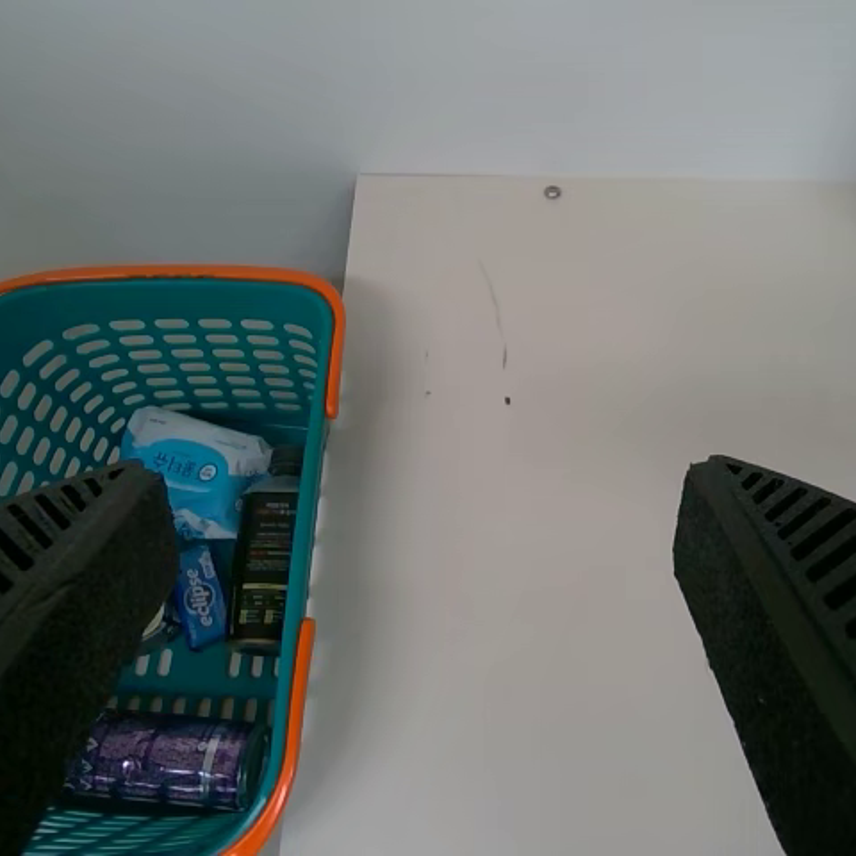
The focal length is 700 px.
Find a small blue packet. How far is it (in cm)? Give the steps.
Pixel: (198, 596)
Endpoints: (188, 548), (209, 642)
Span in pixels = √((209 - 188)² + (642 - 548)²) = 96 px
Actual span ≈ 7.9 cm
Distance from the camera = focal length · actual span / span in pixels = 700 · 7.9 / 96 = 57.6 cm
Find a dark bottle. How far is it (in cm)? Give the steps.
Pixel: (263, 557)
Endpoints: (251, 649), (275, 449)
Span in pixels = √((275 - 251)² + (649 - 449)²) = 201 px
Actual span ≈ 16.2 cm
Distance from the camera = focal length · actual span / span in pixels = 700 · 16.2 / 201 = 56.4 cm
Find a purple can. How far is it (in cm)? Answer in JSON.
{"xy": [172, 758], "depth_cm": 46.8}
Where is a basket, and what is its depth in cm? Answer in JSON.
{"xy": [36, 370], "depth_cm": 52.3}
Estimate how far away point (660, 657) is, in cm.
42.1
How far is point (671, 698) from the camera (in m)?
0.41
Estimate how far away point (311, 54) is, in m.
0.51
